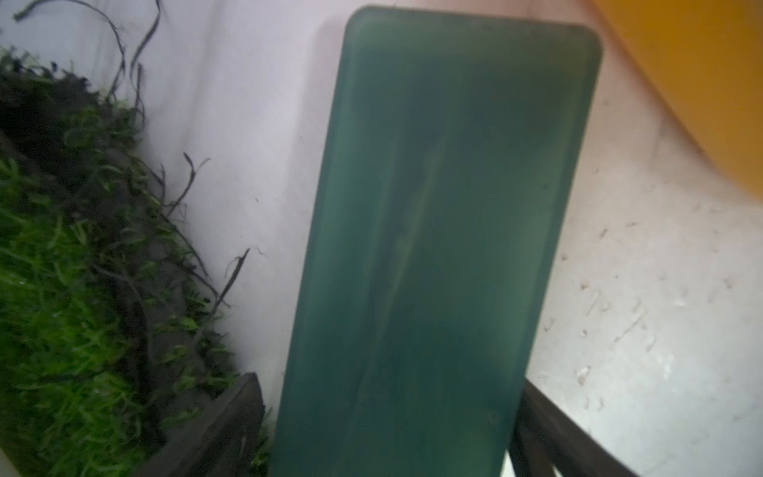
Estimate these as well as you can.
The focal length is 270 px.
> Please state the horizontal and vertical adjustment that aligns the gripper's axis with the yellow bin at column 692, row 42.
8.8 cm right and 9.9 cm up
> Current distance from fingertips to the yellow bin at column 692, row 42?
13.6 cm
